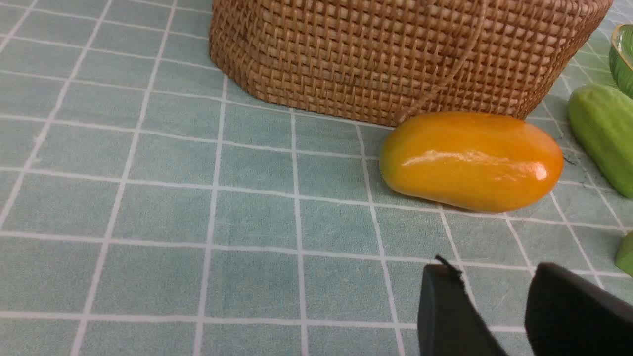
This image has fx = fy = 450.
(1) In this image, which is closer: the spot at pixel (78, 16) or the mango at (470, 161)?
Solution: The mango at (470, 161).
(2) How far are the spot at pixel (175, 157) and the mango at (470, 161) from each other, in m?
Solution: About 0.175 meters.
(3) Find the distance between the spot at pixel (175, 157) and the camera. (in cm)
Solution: About 27.1 centimeters.
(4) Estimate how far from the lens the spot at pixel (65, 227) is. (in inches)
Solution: About 8.7 inches.
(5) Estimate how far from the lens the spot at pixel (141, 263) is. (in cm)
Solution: About 21.7 centimeters.
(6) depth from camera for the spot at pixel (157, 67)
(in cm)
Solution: About 32.6 centimeters.
